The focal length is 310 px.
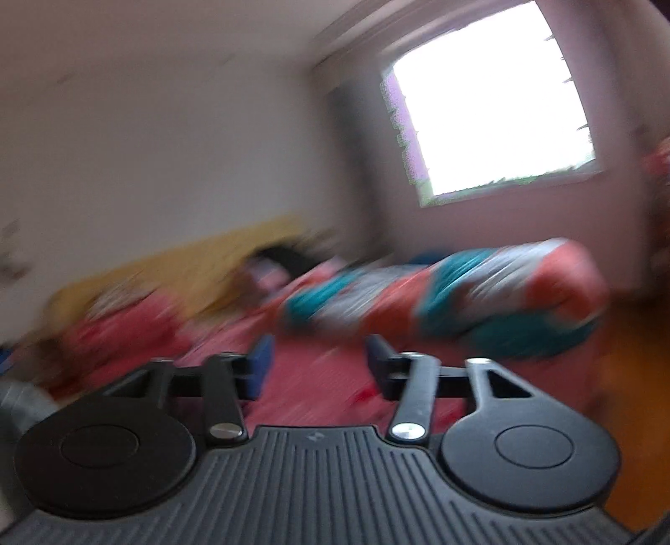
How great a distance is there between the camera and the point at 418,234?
2.315 metres

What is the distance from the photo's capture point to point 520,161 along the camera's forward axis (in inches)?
63.60

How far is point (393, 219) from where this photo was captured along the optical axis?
2438mm

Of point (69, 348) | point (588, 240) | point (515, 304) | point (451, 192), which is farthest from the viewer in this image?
point (451, 192)

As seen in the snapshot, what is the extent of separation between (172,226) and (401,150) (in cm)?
168.7

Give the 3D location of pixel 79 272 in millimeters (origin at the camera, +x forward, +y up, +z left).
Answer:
(1338, 30, 1427)

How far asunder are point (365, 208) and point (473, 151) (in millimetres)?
1027

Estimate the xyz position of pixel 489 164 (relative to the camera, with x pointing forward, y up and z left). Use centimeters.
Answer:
(177.8, 74.8, -104.6)

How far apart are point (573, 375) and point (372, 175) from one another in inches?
83.36

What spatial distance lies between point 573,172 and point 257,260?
199.9 centimetres

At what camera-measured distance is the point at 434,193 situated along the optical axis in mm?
2145

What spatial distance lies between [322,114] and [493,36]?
150.1cm

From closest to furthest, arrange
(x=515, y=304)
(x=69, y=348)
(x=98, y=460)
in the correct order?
(x=98, y=460), (x=515, y=304), (x=69, y=348)

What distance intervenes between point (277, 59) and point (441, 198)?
5.664 ft

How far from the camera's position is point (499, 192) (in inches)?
69.70

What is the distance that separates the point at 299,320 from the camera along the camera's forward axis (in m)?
1.219

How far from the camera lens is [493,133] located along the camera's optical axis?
167.8cm

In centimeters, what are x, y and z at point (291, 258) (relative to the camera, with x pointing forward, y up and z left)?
(185.4, 12.0, 24.0)

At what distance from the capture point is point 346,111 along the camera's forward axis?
7.316ft

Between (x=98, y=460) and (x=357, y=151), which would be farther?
(x=357, y=151)

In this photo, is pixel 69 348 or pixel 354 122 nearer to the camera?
pixel 69 348

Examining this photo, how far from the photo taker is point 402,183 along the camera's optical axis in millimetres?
2272

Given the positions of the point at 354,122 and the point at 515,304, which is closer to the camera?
the point at 515,304
